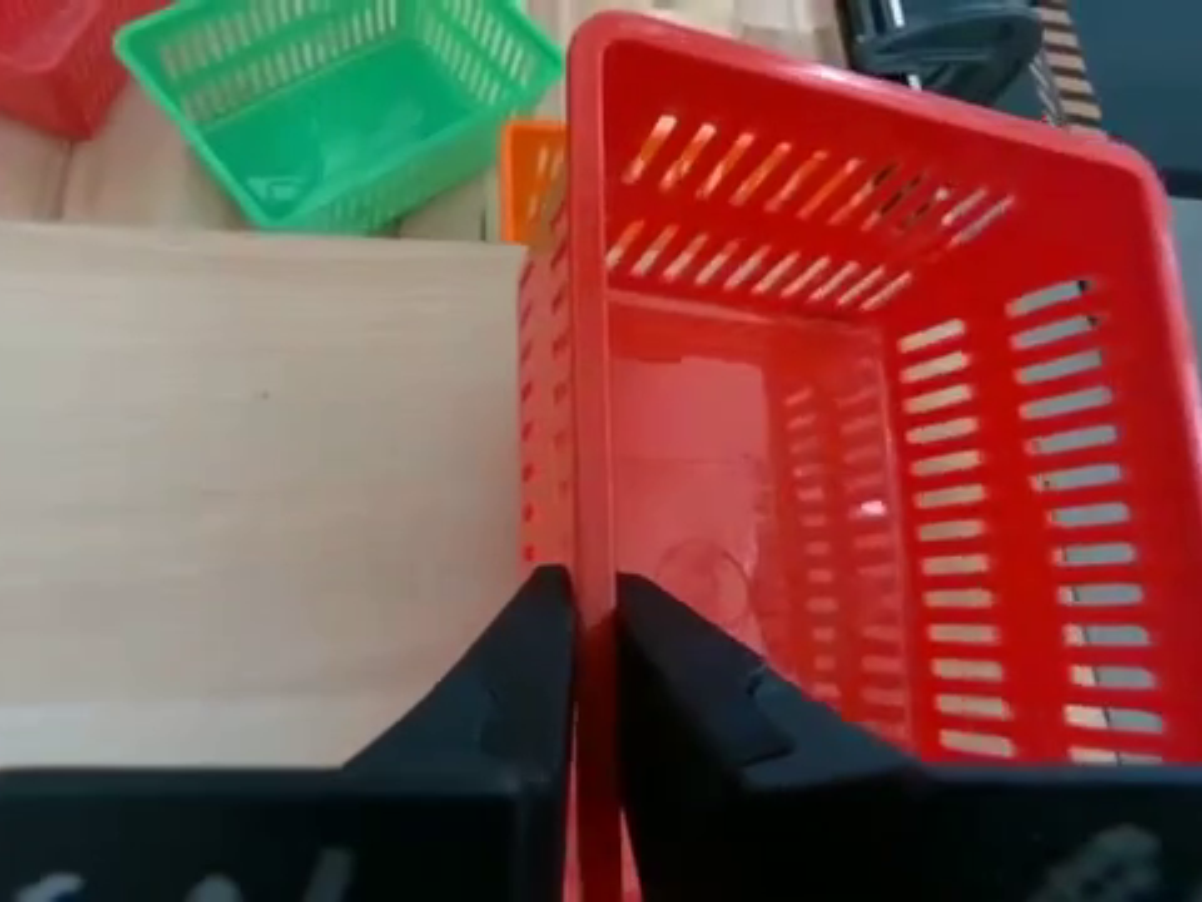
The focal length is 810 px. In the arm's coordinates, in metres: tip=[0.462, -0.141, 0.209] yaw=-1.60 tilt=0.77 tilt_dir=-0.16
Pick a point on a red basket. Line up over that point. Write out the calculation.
Red basket: at (862, 422)
Going straight down, the gripper lands at: (590, 593)
Gap right in the image ≈ 0.073 m
Gap up in the image ≈ 0.053 m
Image right, in the arm's axes = (cos(yaw), sin(yaw)) = (cos(-1.60), sin(-1.60)) = (-0.029, -1.000)
Image up, in the arm's axes = (-sin(yaw), cos(yaw)) = (1.000, -0.029)
Move = gap right * image right + gap up * image up = 0.073 * (-0.029, -1.000) + 0.053 * (1.000, -0.029) = (0.051, -0.075) m
Goal = tip + move = (0.462, -0.141) + (0.051, -0.075) = (0.513, -0.216) m
Length of the move = sqrt(0.051^2 + (-0.075)^2) = 0.091 m
Lined up before moving (within 0.02 m)? 0.091 >= 0.02, so no
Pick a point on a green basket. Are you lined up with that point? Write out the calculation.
Green basket: at (339, 101)
Going straight down, the gripper lands at: (590, 593)
Gap right in the image ≈ -0.072 m
Gap up in the image ≈ 0.286 m
Image right, in the arm's axes = (cos(yaw), sin(yaw)) = (cos(-1.60), sin(-1.60)) = (-0.029, -1.000)
Image up, in the arm's axes = (-sin(yaw), cos(yaw)) = (1.000, -0.029)
Move = gap right * image right + gap up * image up = -0.072 * (-0.029, -1.000) + 0.286 * (1.000, -0.029) = (0.288, 0.064) m
Goal = tip + move = (0.462, -0.141) + (0.288, 0.064) = (0.750, -0.077) m
Length of the move = sqrt(0.288^2 + 0.064^2) = 0.295 m
Lined up (within 0.02 m)? 0.295 >= 0.02, so no
